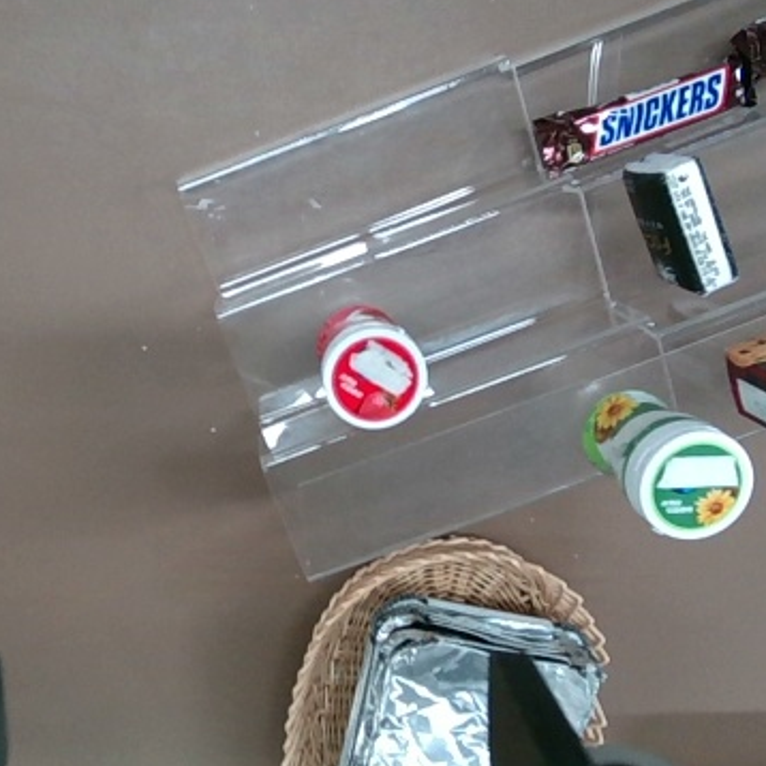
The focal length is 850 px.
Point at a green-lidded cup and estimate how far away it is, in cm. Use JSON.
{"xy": [670, 465], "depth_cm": 36.8}
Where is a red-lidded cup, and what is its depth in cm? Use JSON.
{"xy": [371, 371], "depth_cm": 40.7}
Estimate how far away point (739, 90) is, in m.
0.489
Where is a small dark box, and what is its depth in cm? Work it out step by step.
Location: (679, 219)
Endpoints: (655, 155), (705, 294)
Apparent size = √((705 - 655)² + (294 - 155)²) = 148 px
Actual size ≈ 7.9 cm
Distance from the camera = focal length · actual size / apparent size = 850 · 7.9 / 148 = 45.4 cm
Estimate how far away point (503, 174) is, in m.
0.554
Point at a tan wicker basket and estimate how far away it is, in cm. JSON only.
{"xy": [349, 645], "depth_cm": 61.2}
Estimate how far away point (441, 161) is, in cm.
55.0
